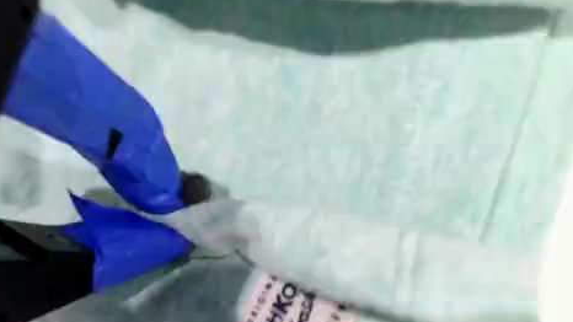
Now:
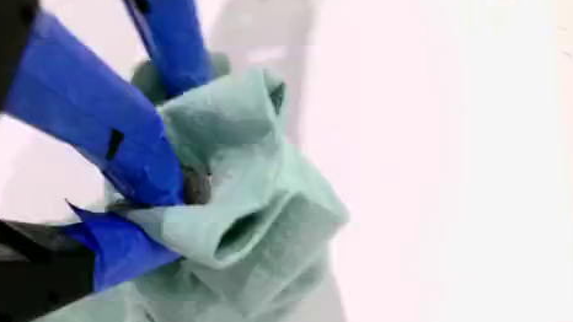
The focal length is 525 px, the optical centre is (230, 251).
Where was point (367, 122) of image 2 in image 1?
out of view
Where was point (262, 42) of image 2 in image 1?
out of view
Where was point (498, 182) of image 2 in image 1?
out of view
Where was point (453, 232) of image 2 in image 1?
out of view
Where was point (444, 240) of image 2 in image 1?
out of view
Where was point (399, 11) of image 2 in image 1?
out of view
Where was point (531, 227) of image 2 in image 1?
out of view
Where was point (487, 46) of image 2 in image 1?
out of view
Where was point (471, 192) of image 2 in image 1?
out of view
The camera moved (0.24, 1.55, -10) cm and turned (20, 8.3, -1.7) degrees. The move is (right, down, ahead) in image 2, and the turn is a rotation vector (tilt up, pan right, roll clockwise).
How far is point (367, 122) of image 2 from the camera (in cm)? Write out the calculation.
In image 1: out of view, so can't triangulate
Depth ≈ 20.1 cm
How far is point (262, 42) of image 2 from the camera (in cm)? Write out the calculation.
In image 1: out of view, so can't triangulate
Depth ≈ 23.7 cm
